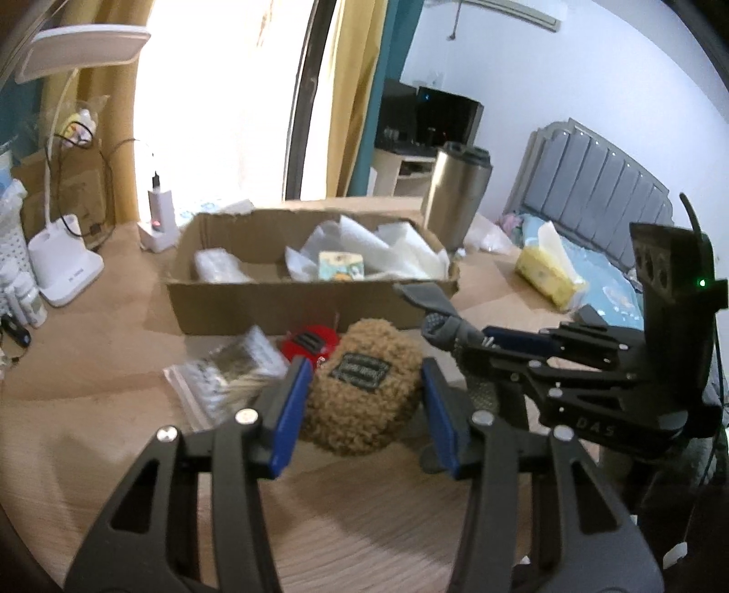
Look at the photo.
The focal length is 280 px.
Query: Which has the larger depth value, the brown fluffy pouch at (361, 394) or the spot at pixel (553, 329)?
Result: That's the spot at pixel (553, 329).
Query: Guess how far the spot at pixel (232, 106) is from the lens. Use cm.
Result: Estimated at 96.5 cm.
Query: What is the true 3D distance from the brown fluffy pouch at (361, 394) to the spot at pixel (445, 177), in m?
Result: Around 0.354 m, point to point.
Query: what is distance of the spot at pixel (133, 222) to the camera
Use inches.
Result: That's 13.9 in.
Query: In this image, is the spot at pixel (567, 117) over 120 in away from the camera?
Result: No
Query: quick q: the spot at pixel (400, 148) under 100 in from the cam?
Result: Yes
